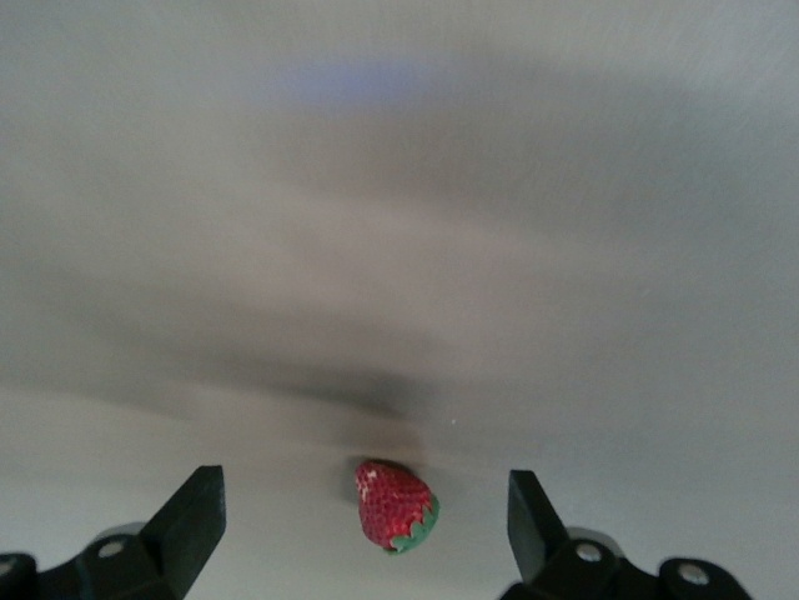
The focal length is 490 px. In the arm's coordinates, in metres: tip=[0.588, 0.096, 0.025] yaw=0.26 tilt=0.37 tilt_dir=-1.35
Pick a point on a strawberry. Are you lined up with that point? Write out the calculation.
Strawberry: pixel (397, 506)
Going straight down, the gripper lands at: (375, 420)
Error right in the picture ≈ 0.009 m
Error up in the picture ≈ -0.026 m
Picture right, in the arm's axes = (cos(yaw), sin(yaw)) = (cos(0.26), sin(0.26)) = (0.966, 0.257)
Picture up, in the arm's axes = (-sin(yaw), cos(yaw)) = (-0.257, 0.966)
Move = error right × picture right + error up × picture up = 0.009 × (0.966, 0.257) + (-0.026) × (-0.257, 0.966) = (0.015, -0.023) m
Target = tip + move = (0.588, 0.096) + (0.015, -0.023) = (0.603, 0.073) m
Length of the move = √(0.015² + (-0.023)²) = 0.027 m
Lined up (within 0.02 m)? 0.027 ≥ 0.02, so no
